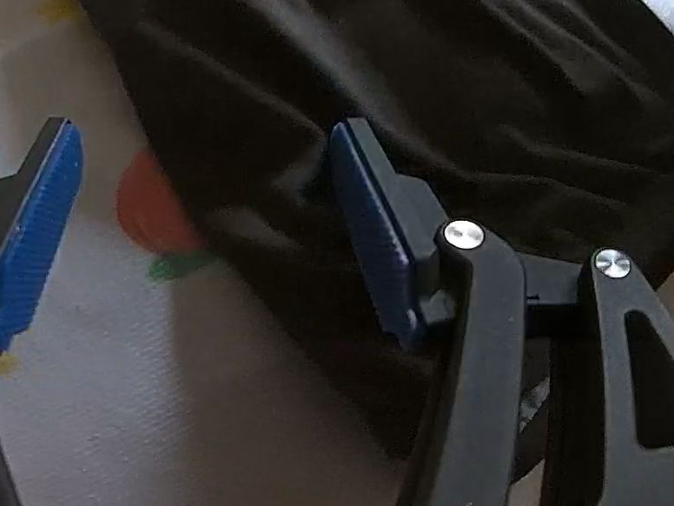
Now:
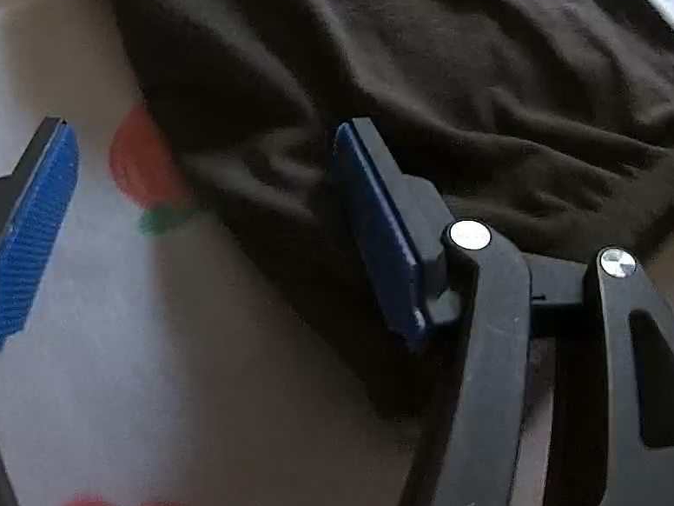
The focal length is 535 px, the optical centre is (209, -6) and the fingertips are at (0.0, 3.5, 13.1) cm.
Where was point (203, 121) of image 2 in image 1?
[209, 165]
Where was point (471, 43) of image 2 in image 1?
[477, 76]
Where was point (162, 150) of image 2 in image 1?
[169, 196]
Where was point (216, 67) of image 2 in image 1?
[220, 108]
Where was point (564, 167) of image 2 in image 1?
[573, 201]
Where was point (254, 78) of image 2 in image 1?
[256, 115]
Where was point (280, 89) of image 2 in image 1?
[282, 124]
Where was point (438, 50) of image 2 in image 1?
[443, 86]
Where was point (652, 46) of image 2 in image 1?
[660, 70]
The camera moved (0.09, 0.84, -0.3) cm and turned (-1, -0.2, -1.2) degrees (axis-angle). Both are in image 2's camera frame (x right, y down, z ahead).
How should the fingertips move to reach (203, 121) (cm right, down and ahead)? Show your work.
Match in image 1: (209, 165)
Lens distortion: too large to triangulate
Estimated depth ≈ 13.4 cm
Right of the camera = (x - centre x) × depth / focal length = (203 - 209) × 13.4 / 535 = -0.2 cm
Down from the camera = (y - centre y) × depth / focal length = (121 - (-6)) × 13.4 / 535 = 3.2 cm
From the fingertips = (right, down, depth) - fingertips = (-0.2, 3.2, 13.4) - (0.0, 3.5, 13.1) = (-0.2, -0.3, 0.3) cm
Between the fingers? yes
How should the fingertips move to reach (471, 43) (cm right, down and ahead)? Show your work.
Match in image 1: (477, 76)
Lens distortion: too large to triangulate
Estimated depth ≈ 15.2 cm
Right of the camera ≈ 8.2 cm
Down from the camera ≈ 1.5 cm
From the fingertips = (right, down, depth) - fingertips = (8.2, 1.5, 15.2) - (0.0, 3.5, 13.1) = (8.2, -2.0, 2.1) cm
Between the fingers? no
